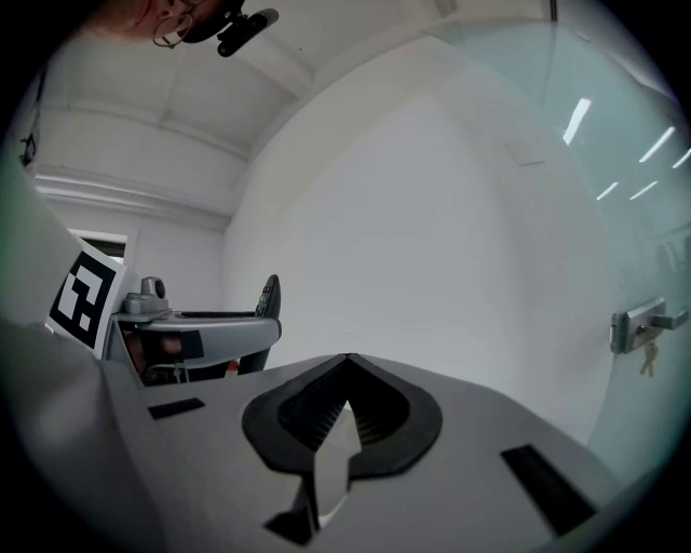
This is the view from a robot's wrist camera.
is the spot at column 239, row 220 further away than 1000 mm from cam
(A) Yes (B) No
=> A
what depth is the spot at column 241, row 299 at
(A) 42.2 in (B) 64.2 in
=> A
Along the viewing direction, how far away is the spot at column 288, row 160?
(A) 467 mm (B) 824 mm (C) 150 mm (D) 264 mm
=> B
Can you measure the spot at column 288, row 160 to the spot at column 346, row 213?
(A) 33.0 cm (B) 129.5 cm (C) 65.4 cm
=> C
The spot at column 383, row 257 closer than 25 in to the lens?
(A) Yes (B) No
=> A
